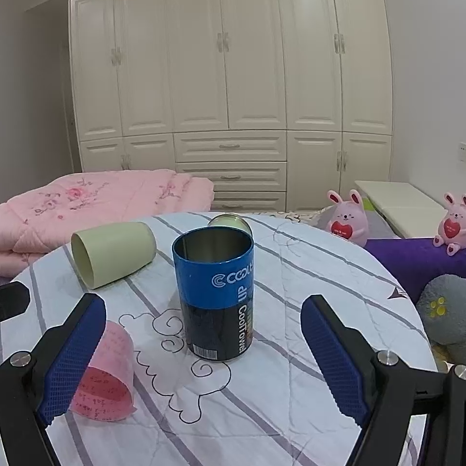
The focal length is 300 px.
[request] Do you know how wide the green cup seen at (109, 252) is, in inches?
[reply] ~3 in.
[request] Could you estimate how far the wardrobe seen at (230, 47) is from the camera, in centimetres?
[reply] ~179 cm.
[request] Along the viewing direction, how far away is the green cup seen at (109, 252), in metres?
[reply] ~0.36 m.
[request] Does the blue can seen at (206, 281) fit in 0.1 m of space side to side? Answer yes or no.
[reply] Yes.
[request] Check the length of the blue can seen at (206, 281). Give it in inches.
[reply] ~5 in.
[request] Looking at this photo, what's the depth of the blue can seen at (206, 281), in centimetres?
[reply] ~22 cm.
